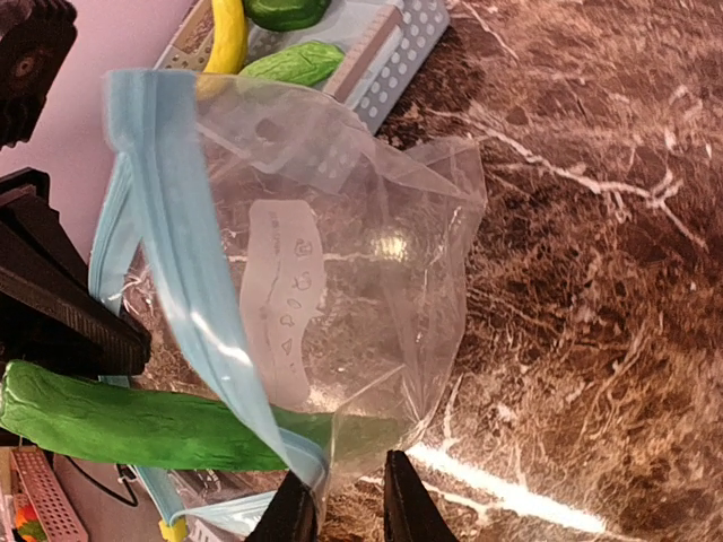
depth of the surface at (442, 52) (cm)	28.6
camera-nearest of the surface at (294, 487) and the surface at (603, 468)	surface at (294, 487)
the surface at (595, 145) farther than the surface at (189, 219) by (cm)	13.4
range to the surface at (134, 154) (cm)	8.4
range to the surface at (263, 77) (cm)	33.1
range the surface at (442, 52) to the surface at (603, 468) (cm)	33.5
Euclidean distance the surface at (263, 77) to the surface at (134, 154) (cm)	29.4
